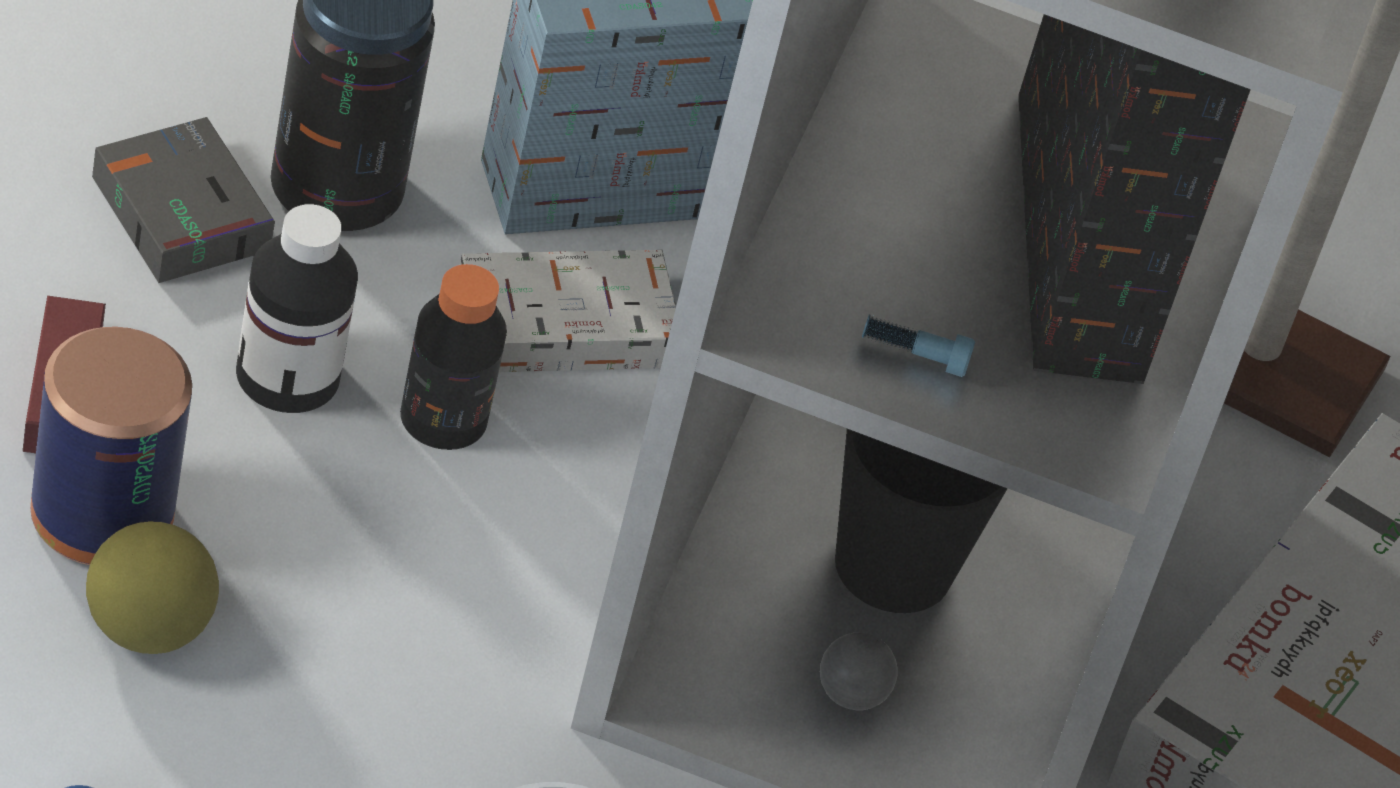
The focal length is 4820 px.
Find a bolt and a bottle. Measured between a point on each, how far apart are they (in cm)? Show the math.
Bolt: at (924, 344), depth ≈ 224.2 cm
Bottle: at (297, 314), depth ≈ 250.6 cm
Gap in the image plane ≈ 31.4 cm
Depth gap = 250.6 − 224.2 = 26.4 cm
Distance = √(gap in the image plane² + depth gap²) = √(31.4² + 26.4²) = 41.0 cm
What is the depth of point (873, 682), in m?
2.449
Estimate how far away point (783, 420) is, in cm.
260.0
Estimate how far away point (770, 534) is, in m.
2.545
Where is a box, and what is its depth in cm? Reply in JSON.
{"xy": [581, 308], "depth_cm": 261.5}
